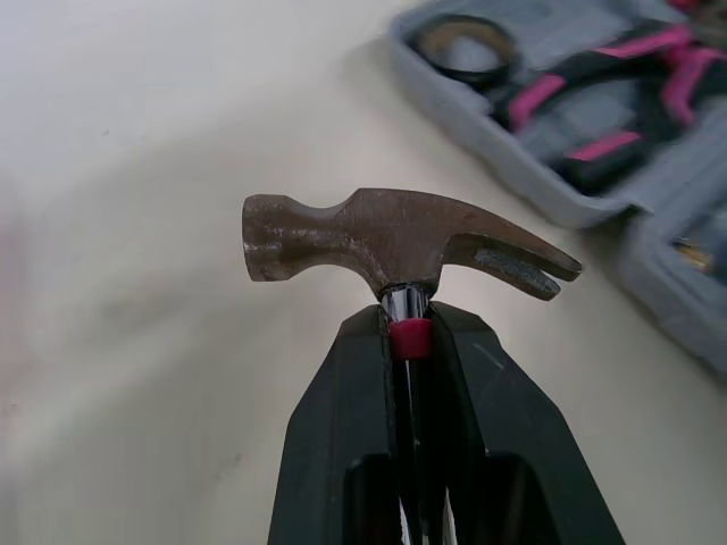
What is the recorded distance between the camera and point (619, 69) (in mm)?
180

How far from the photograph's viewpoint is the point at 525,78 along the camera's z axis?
0.176m

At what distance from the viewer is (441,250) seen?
0.098 m

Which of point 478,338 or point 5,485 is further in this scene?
point 5,485

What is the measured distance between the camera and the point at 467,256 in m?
0.104

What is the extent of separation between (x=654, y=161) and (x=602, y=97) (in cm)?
3.5

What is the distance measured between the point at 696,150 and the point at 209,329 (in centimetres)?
18.7

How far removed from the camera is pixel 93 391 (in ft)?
0.446

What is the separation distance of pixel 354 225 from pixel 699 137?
15.0 cm

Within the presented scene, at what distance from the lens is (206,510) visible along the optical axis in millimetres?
123

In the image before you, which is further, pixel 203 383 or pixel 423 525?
pixel 203 383

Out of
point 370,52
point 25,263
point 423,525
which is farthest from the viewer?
point 370,52

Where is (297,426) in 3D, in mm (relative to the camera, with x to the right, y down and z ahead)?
(-10, 22, 65)

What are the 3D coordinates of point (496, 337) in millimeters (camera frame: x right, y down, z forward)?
(23, 11, 78)

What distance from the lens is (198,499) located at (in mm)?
124

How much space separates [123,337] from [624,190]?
0.176 metres

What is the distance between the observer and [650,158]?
0.530 ft

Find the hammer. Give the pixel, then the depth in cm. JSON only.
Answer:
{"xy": [386, 233], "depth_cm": 9.9}
